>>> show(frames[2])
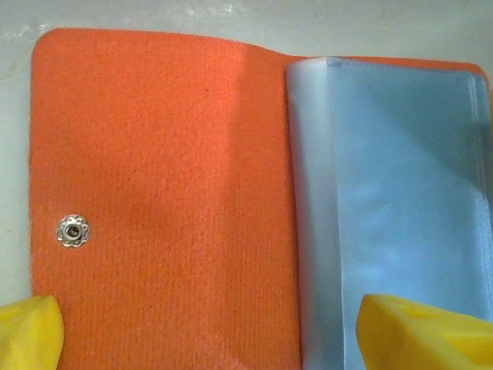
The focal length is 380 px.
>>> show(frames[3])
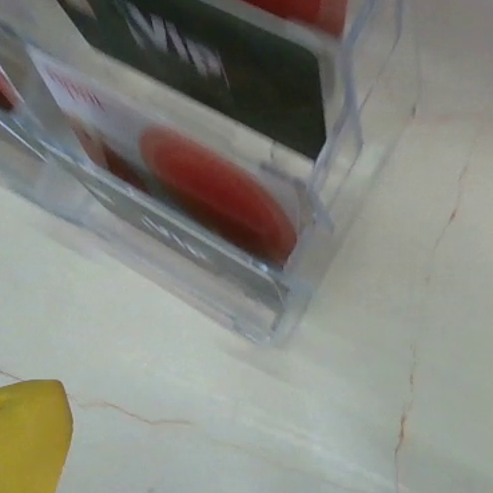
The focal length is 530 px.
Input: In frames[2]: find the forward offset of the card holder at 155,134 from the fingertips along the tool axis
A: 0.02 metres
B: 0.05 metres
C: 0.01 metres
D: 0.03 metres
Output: D
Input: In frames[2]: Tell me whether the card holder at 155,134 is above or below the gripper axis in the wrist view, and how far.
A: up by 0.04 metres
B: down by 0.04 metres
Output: A
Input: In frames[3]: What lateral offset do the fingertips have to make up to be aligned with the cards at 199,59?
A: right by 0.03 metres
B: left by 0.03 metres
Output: B
